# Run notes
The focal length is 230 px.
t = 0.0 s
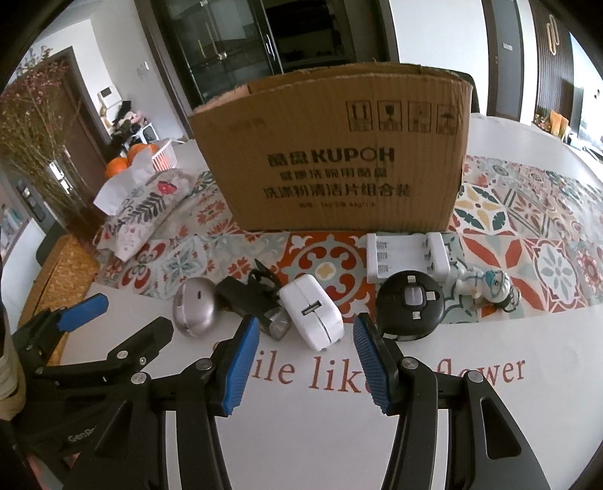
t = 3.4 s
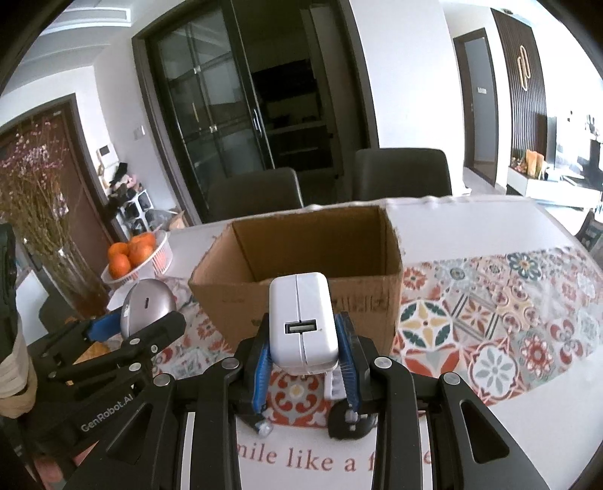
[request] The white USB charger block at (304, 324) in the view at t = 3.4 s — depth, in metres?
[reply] 0.095
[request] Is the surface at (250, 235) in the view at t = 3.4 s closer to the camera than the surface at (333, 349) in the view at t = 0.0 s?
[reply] No
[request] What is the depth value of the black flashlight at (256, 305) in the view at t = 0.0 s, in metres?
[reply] 0.176
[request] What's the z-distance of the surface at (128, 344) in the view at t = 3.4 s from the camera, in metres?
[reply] 0.094
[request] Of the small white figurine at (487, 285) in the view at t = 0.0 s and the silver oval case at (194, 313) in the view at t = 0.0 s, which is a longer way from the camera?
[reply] silver oval case
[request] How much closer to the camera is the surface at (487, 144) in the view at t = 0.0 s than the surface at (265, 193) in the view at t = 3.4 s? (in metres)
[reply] 0.437
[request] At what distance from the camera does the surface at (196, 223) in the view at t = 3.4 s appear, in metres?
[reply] 1.833
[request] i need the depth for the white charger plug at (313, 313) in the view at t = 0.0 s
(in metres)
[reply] 0.143
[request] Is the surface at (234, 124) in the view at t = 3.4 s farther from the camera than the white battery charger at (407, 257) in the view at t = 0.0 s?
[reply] Yes
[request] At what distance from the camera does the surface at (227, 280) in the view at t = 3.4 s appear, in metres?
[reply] 0.329
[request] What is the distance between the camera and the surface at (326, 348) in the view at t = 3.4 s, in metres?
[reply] 0.088
